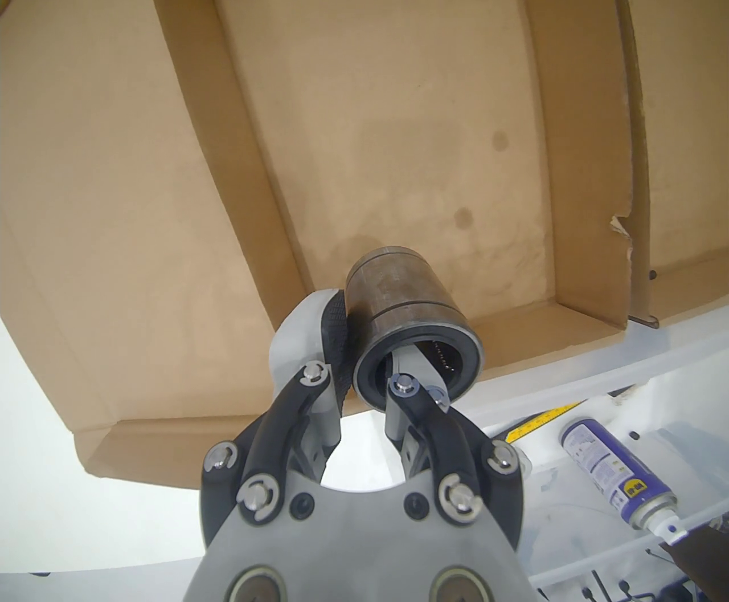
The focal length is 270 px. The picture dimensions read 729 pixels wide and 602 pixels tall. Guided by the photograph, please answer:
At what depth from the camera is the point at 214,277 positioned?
0.518ft

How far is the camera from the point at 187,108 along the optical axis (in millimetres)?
128

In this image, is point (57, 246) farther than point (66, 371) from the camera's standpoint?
No

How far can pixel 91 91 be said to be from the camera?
0.135 m

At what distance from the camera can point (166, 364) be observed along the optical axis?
19.4 cm

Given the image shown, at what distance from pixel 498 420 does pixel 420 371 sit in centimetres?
8.4

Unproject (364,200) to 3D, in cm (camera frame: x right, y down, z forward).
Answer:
(0.6, -8.2, 20.3)

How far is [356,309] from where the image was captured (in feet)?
0.428

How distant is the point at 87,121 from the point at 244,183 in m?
0.094

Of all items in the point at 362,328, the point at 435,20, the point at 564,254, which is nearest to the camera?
the point at 362,328

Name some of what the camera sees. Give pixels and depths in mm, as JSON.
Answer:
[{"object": "steel linear bearing", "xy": [398, 302], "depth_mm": 115}]

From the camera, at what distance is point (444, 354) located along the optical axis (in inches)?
4.96

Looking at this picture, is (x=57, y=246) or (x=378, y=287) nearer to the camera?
(x=378, y=287)

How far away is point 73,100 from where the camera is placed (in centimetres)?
13.9

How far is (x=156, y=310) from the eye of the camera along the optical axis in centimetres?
17.8

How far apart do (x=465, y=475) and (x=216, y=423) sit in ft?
0.626

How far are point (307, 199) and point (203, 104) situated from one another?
8.2 cm

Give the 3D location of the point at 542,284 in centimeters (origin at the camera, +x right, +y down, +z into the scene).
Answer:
(15.6, -2.3, 22.4)
